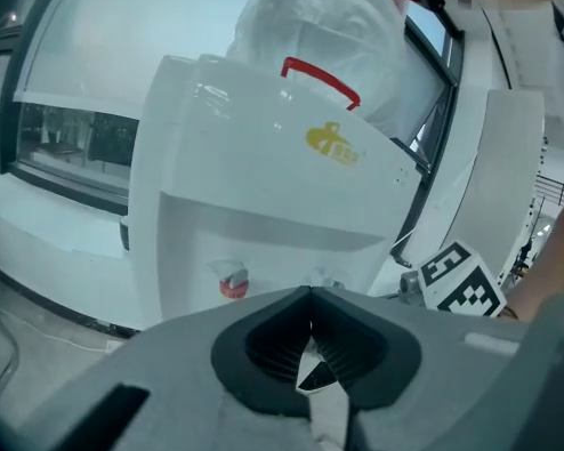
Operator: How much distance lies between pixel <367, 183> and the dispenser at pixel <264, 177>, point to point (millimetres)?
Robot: Around 98 millimetres, point to point.
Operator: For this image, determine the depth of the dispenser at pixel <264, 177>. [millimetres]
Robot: That's 122 millimetres.
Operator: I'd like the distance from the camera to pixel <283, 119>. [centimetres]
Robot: The depth is 10.7 centimetres.
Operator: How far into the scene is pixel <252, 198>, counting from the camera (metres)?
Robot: About 0.126 metres from the camera.
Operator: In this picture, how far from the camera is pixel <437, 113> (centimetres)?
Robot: It's roughly 81.4 centimetres from the lens.
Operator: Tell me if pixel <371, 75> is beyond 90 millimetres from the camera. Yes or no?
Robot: Yes
